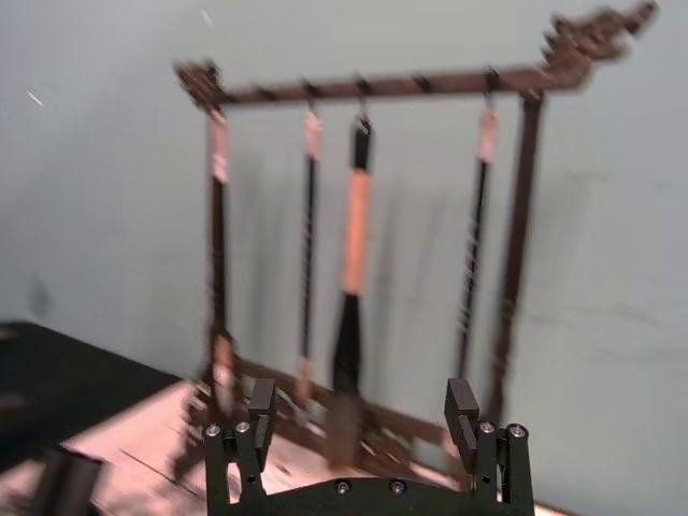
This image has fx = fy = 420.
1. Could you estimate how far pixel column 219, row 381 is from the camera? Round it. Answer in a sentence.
Pixel column 219, row 381 is at a depth of 40 centimetres.
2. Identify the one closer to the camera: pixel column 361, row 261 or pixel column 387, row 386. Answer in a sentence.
Of pixel column 361, row 261 and pixel column 387, row 386, the lower depth value goes to pixel column 361, row 261.
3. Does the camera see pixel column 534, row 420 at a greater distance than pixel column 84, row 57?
No.
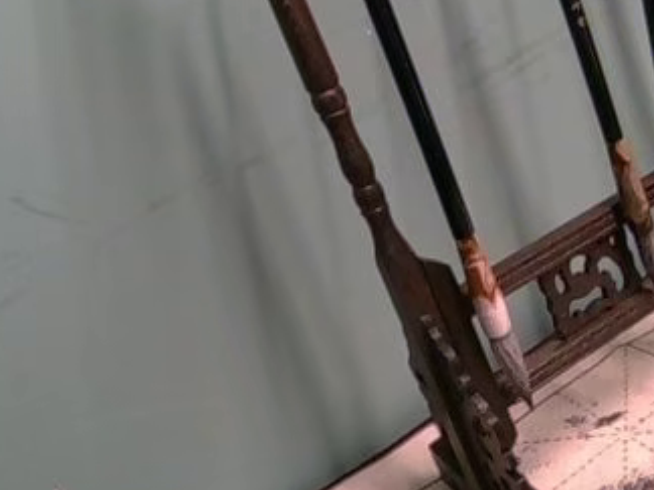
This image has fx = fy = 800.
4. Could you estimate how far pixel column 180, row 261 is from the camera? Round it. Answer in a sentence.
Pixel column 180, row 261 is at a depth of 39 centimetres.
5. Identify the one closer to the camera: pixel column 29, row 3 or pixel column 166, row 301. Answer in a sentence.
Of pixel column 29, row 3 and pixel column 166, row 301, the lower depth value goes to pixel column 29, row 3.
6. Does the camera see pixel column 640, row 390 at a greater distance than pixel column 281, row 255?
No.
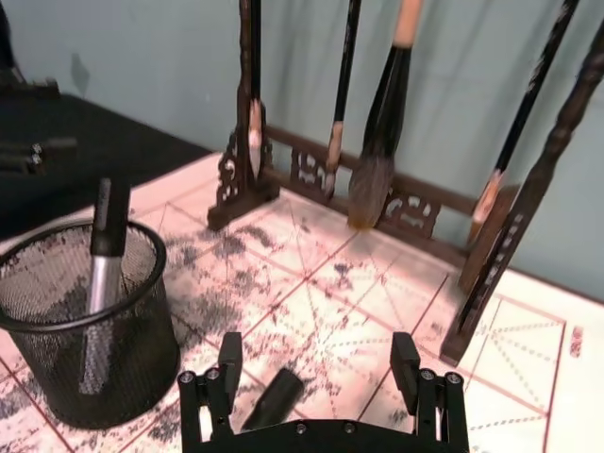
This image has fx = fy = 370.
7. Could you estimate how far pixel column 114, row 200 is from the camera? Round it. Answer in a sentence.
Pixel column 114, row 200 is at a depth of 22 centimetres.
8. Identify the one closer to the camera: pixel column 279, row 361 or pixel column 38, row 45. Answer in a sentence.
Of pixel column 279, row 361 and pixel column 38, row 45, the lower depth value goes to pixel column 279, row 361.
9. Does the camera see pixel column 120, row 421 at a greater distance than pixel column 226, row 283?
No.
